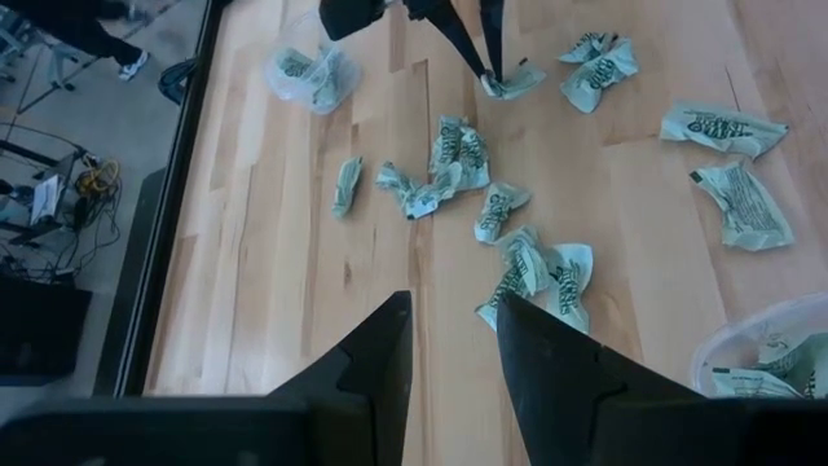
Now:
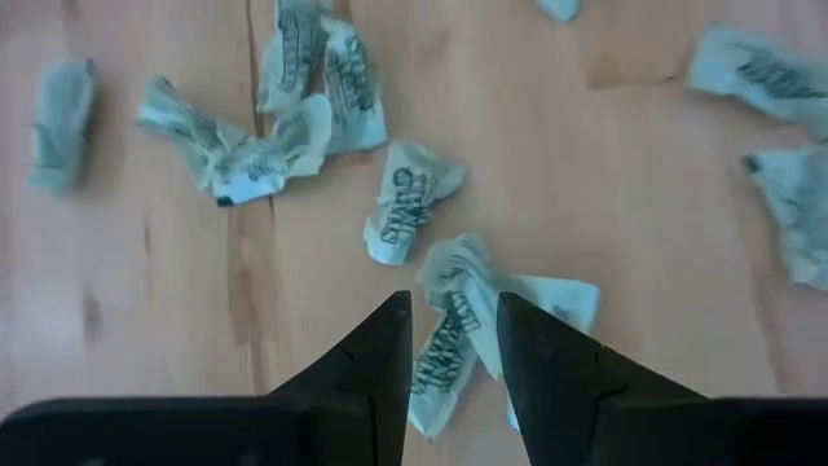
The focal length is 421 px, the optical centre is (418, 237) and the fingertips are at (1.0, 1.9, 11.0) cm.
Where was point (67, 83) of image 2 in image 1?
[351, 168]
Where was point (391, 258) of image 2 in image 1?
[485, 237]
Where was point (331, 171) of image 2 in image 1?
[462, 199]
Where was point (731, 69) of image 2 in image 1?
[684, 125]
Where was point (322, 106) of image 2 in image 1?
[457, 167]
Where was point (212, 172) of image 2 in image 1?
[405, 201]
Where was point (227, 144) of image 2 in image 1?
[413, 188]
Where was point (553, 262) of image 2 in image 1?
[574, 237]
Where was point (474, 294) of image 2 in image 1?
[525, 253]
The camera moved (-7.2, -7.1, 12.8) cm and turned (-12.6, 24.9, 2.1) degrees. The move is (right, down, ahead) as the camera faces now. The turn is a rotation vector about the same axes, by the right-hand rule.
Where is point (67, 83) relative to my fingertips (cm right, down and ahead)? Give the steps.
In image 1: (351, 168)
Lens distortion: too large to triangulate
Depth ≈ 17.2 cm
Right of the camera ≈ -14.5 cm
Down from the camera ≈ -6.4 cm
From the fingertips = (right, down, depth) - fingertips = (-14.5, -6.4, 17.2) - (1.0, 1.9, 11.0) = (-15.5, -8.3, 6.2) cm
Between the fingers? no
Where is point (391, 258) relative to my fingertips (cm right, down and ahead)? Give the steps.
In image 1: (485, 237)
Lens distortion: small
Corrected for the turn = (485, 237) rotated by (12.6, -24.9, -2.1) degrees = (295, 141)
Parallax in y = 141 - 258 = -117 px
Pixels from centre = 141 - 237 = -96 px
Depth = (focal length × move down - pixels from centre × move ahead) / parallax = (421 × (-7.1) - (-96) × 12.8) / (-117) = (-2989.1 - (-1228.8)) / (-117) = -1760.3 / (-117) = 15.0 cm
Right of the camera = (x - centre x) × depth / focal length = (391 - 418) × 15.0 / 421 = -1.0 cm
Down from the camera = (y - centre y) × depth / focal length = (258 - 237) × 15.0 / 421 = 0.7 cm
From the fingertips = (right, down, depth) - fingertips = (-1.0, 0.7, 15.0) - (1.0, 1.9, 11.0) = (-2.0, -1.2, 4.0) cm
Between the fingers? no
